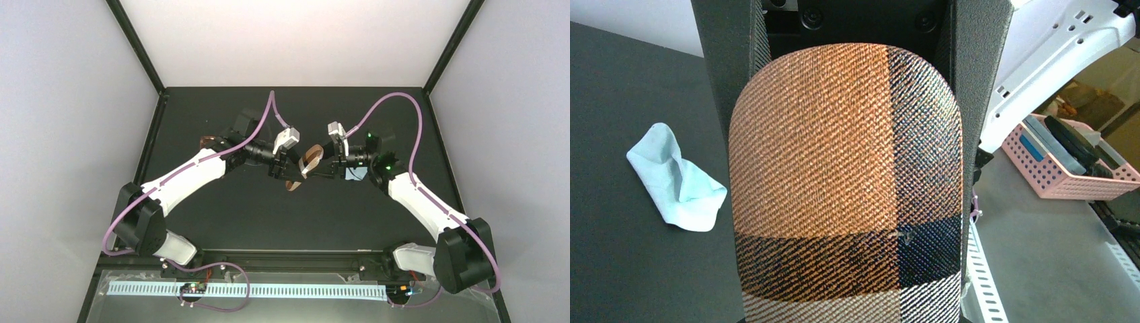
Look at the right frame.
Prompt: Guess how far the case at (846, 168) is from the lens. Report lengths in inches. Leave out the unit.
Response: 2.6

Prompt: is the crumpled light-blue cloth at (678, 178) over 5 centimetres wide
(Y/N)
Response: Y

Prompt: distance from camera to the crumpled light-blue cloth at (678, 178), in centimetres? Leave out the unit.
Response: 35.9

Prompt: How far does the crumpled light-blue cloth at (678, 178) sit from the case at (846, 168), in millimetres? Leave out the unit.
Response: 365

